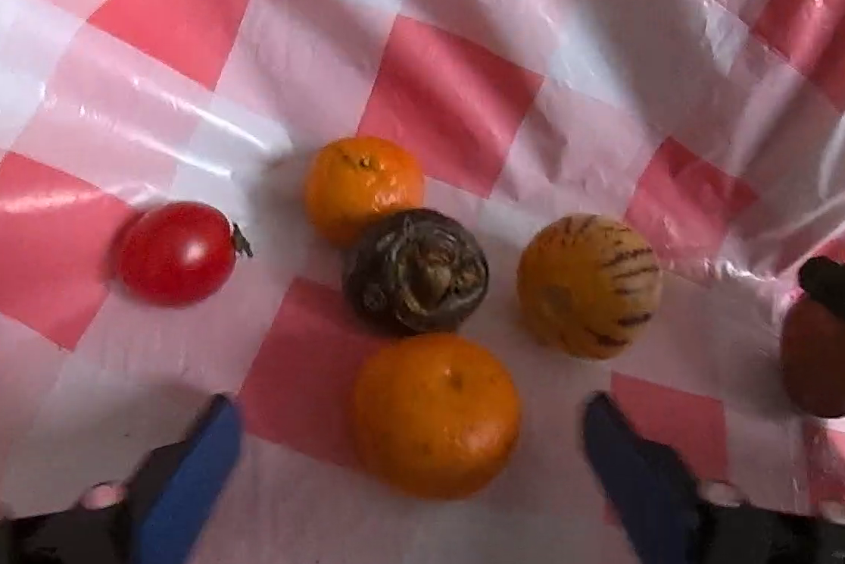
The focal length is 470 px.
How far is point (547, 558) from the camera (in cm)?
11.0
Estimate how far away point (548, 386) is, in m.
0.146
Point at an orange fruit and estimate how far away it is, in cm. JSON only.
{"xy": [434, 400], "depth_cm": 10.1}
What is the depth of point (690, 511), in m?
0.065
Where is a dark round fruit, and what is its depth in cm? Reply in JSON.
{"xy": [413, 271], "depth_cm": 12.7}
